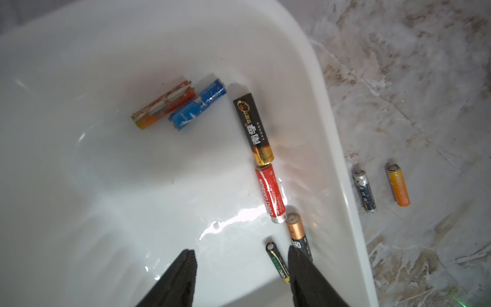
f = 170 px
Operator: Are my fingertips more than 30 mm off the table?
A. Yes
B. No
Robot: A
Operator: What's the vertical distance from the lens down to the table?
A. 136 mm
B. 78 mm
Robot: A
